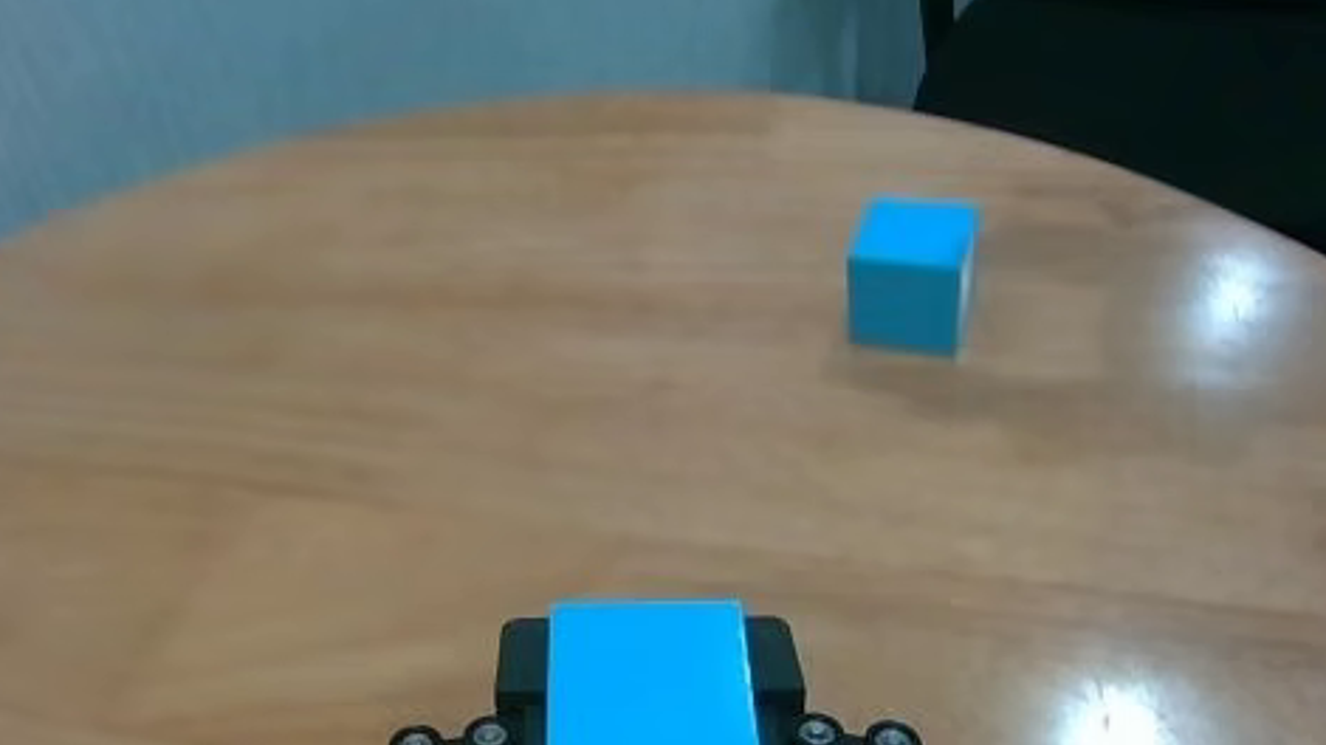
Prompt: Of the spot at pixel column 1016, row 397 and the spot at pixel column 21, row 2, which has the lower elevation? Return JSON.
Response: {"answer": "spot at pixel column 1016, row 397"}

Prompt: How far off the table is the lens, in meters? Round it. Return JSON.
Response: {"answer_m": 0.20}

